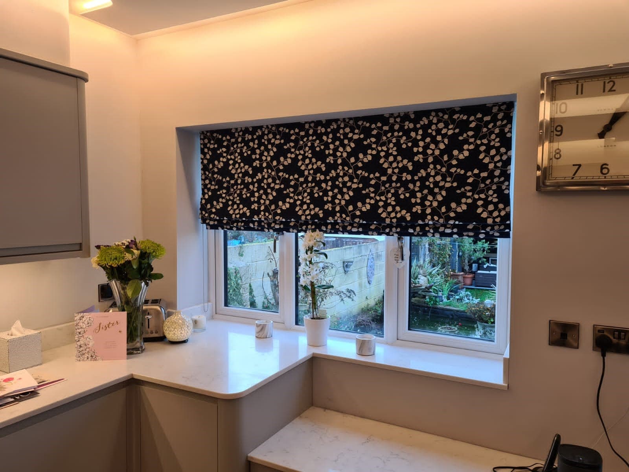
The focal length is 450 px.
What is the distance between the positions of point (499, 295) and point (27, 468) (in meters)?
1.88

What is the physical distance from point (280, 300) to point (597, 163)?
1.65 m

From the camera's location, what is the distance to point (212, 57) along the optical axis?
231 centimetres

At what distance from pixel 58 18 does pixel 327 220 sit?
145cm

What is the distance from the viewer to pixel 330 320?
233cm

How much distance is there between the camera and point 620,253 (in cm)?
150

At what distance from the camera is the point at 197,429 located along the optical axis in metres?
1.66

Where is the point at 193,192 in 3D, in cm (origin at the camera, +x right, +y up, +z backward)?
(-70, 25, -259)

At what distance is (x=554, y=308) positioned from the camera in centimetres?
160

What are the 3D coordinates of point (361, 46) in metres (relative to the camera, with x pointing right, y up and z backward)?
(0.20, 0.82, -1.94)

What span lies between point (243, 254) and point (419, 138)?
125 cm

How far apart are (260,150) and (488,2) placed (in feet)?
4.06

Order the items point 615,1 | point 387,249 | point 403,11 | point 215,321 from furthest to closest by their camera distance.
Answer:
point 215,321
point 387,249
point 403,11
point 615,1

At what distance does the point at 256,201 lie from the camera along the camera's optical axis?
2.40m

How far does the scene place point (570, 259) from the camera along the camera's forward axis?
1.56 metres

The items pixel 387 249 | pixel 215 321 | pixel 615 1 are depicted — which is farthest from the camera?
pixel 215 321

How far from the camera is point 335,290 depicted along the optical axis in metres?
2.35

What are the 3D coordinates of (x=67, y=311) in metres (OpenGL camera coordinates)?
(-1.22, -0.37, -2.21)

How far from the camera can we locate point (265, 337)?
90.4 inches

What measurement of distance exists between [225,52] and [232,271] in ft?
4.01

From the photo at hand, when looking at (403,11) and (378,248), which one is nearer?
(403,11)

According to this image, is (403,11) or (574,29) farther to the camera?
(403,11)

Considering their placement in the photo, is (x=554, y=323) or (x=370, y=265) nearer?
(x=554, y=323)
